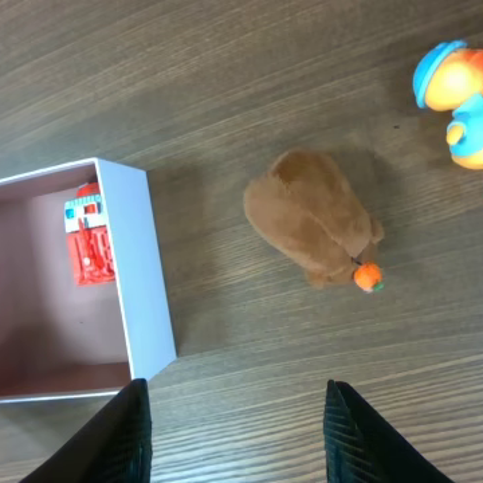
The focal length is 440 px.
If someone blew on the red toy at x=86, y=220 from the side facing the middle of the photo, which way would it drift in the image, right or left? Answer: left
If you number the objects in this photo along a horizontal line so that the duck toy at x=452, y=87 gets a larger number than the red toy at x=86, y=220, do you start counting from the right or left? Answer: left
Which side of the duck toy at x=452, y=87 is the inner side, facing the plush at x=306, y=213, in the image, right or left? Answer: left
If the wrist camera were remounted upside down, on which side of the gripper would the plush at x=306, y=213 show up in its photos, right or left? Answer: left
